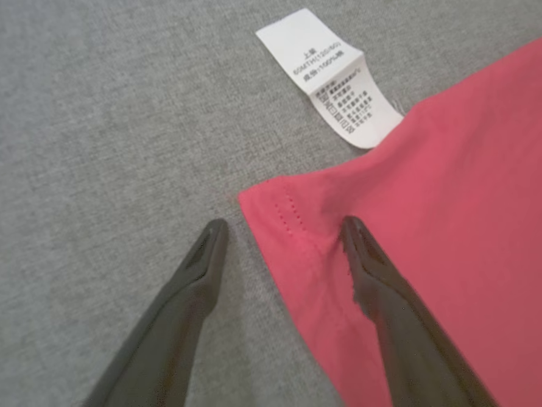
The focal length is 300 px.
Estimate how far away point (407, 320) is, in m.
0.068
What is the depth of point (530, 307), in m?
0.113
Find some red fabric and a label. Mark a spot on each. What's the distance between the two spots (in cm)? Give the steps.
Red fabric: at (510, 194), depth ≈ 12.0 cm
Label: at (323, 63), depth ≈ 11.3 cm
Difference in the image plane ≈ 9.2 cm
Depth difference = 12.0 − 11.3 = 0.7 cm
Total distance = √(difference in the image plane² + depth difference²) = √(9.2² + 0.7²) = 9.2 cm
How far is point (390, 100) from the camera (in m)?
0.117
